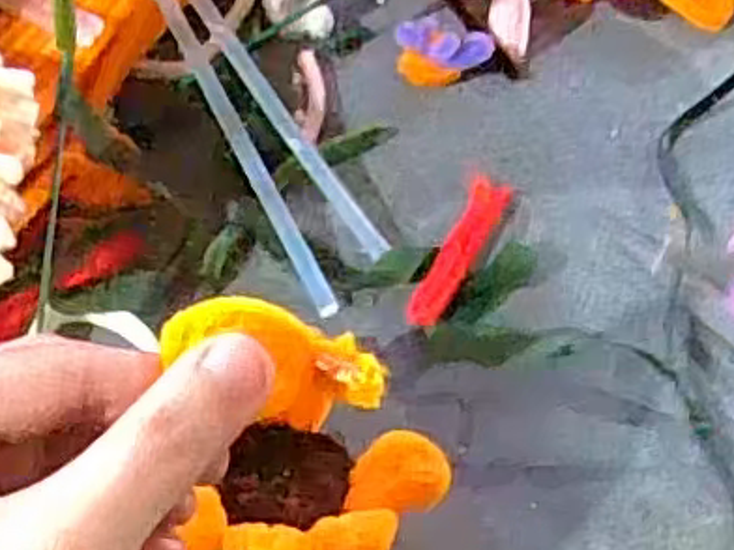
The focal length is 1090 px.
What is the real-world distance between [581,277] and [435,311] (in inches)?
2.31

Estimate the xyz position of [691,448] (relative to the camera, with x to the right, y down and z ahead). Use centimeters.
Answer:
(10.1, 5.4, 34.0)

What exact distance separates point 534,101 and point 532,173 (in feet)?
0.132

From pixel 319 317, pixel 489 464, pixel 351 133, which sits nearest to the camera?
pixel 489 464

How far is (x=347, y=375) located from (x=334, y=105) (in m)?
0.224

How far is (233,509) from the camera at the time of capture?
305mm

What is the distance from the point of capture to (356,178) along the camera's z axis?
41.3 cm

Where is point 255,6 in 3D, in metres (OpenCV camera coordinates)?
(-0.046, -0.109, 0.454)

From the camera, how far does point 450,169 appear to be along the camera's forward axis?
0.421 metres

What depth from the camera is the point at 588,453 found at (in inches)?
13.31

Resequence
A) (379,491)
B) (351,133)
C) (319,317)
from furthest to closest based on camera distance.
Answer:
(351,133) → (319,317) → (379,491)

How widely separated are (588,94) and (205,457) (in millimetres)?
293

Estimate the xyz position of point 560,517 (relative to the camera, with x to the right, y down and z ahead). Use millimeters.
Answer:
(58, 73, 324)

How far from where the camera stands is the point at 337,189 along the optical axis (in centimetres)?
39.9

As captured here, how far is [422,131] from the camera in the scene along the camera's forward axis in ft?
1.426

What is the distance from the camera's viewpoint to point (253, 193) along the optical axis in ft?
1.285

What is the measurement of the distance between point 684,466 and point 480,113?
0.563ft

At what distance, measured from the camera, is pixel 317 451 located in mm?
319

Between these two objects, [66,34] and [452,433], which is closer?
[452,433]

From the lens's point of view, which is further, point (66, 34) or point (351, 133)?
point (351, 133)

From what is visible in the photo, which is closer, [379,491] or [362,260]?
[379,491]

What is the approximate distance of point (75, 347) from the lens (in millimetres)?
211

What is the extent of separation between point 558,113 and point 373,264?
113 mm
